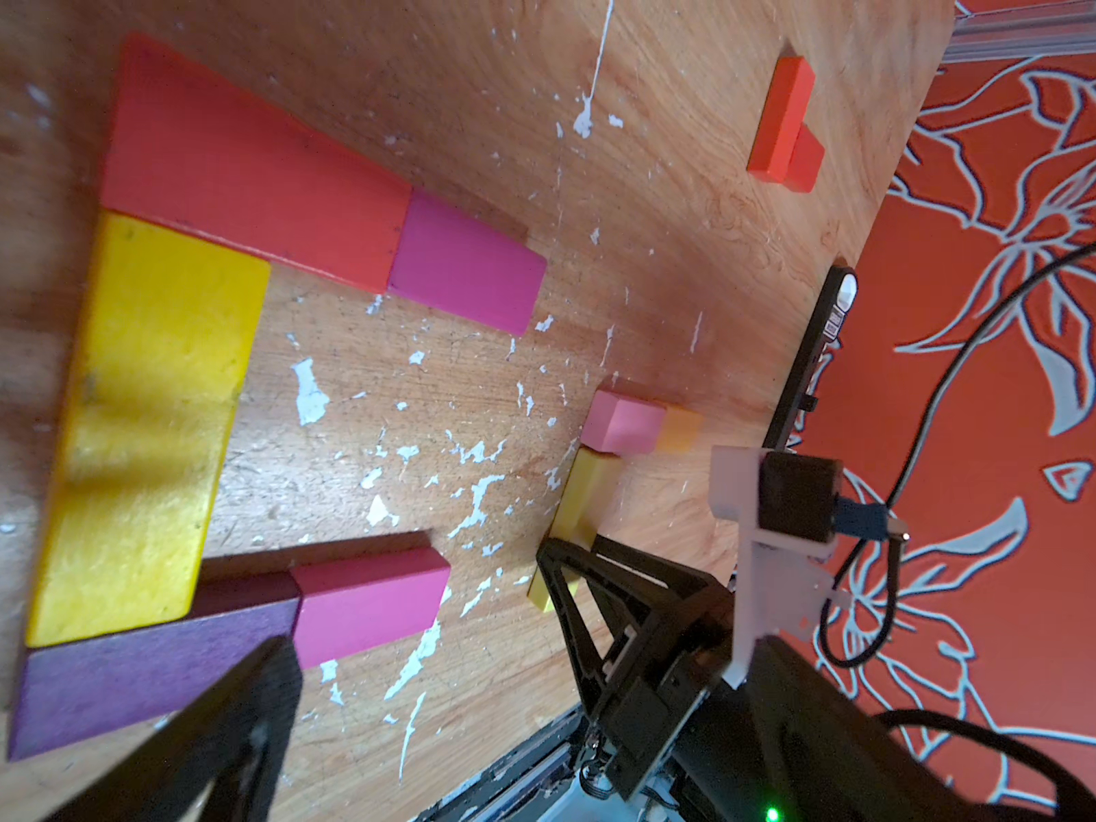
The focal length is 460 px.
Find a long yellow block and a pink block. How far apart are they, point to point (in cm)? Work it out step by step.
Long yellow block: pixel (173, 301), depth: about 9.6 cm
Pink block: pixel (370, 601), depth: about 16.2 cm
Difference in the image plane: about 8.8 cm
Depth difference = 16.2 - 9.6 = 6.6 cm
Total distance = sqrt(difference in the image plane^2 + depth difference^2) = sqrt(8.8^2 + 6.6^2) = 11.0 cm
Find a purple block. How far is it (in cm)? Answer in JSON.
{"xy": [461, 269], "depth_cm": 14.3}
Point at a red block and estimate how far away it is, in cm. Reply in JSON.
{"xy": [214, 166], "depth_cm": 9.4}
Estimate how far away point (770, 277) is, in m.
0.37
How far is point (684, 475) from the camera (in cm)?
38.2
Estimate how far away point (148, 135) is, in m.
0.09
